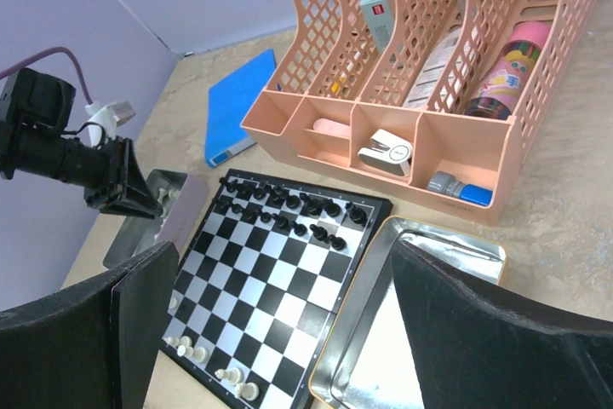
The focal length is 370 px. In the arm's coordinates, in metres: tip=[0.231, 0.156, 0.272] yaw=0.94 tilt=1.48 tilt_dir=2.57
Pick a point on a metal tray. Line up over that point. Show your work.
Metal tray: pixel (363, 377)
Spot straight below the gripper: (435, 356)
Error right in the image ≈ -0.071 m
Error up in the image ≈ -0.011 m
Image right, in the arm's axes = (cos(yaw), sin(yaw)) = (cos(0.94), sin(0.94)) = (0.590, 0.808)
Image up, in the arm's axes = (-sin(yaw), cos(yaw)) = (-0.808, 0.590)
Move = error right × image right + error up × image up = -0.071 × (0.590, 0.808) + (-0.011) × (-0.808, 0.590) = (-0.033, -0.064) m
Target = tip + move = (0.231, 0.156) + (-0.033, -0.064) = (0.198, 0.092) m
Length of the move = √((-0.033)² + (-0.064)²) = 0.072 m
Lined up to begin with (within 0.02 m)? 0.072 ≥ 0.02, so no
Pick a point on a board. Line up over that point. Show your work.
Board: pixel (263, 281)
Spot straight below the gripper: (435, 356)
Error right in the image ≈ -0.183 m
Error up in the image ≈ 0.105 m
Image right, in the arm's axes = (cos(yaw), sin(yaw)) = (cos(0.94), sin(0.94)) = (0.590, 0.808)
Image up, in the arm's axes = (-sin(yaw), cos(yaw)) = (-0.808, 0.590)
Move = error right × image right + error up × image up = -0.183 × (0.590, 0.808) + 0.105 × (-0.808, 0.590) = (-0.193, -0.086) m
Target = tip + move = (0.231, 0.156) + (-0.193, -0.086) = (0.038, 0.070) m
Length of the move = √((-0.193)² + (-0.086)²) = 0.211 m
Lined up to begin with (within 0.02 m)? 0.211 ≥ 0.02, so no
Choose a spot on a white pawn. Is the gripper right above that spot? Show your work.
White pawn: pixel (246, 389)
Spot straight below the gripper: (435, 356)
Error right in the image ≈ -0.199 m
Error up in the image ≈ -0.018 m
Image right, in the arm's axes = (cos(yaw), sin(yaw)) = (cos(0.94), sin(0.94)) = (0.590, 0.808)
Image up, in the arm's axes = (-sin(yaw), cos(yaw)) = (-0.808, 0.590)
Move = error right × image right + error up × image up = -0.199 × (0.590, 0.808) + (-0.018) × (-0.808, 0.590) = (-0.103, -0.171) m
Target = tip + move = (0.231, 0.156) + (-0.103, -0.171) = (0.128, -0.015) m
Length of the move = √((-0.103)² + (-0.171)²) = 0.200 m
Lined up (within 0.02 m)? 0.200 ≥ 0.02, so no
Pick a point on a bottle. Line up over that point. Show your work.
Bottle: pixel (496, 95)
Spot straight below the gripper: (435, 356)
Error right in the image ≈ 0.120 m
Error up in the image ≈ 0.230 m
Image right, in the arm's axes = (cos(yaw), sin(yaw)) = (cos(0.94), sin(0.94)) = (0.590, 0.808)
Image up, in the arm's axes = (-sin(yaw), cos(yaw)) = (-0.808, 0.590)
Move = error right × image right + error up × image up = 0.120 × (0.590, 0.808) + 0.230 × (-0.808, 0.590) = (-0.115, 0.233) m
Target = tip + move = (0.231, 0.156) + (-0.115, 0.233) = (0.116, 0.389) m
Length of the move = √((-0.115)² + 0.233²) = 0.260 m
Lined up to begin with (within 0.02 m)? 0.260 ≥ 0.02, so no
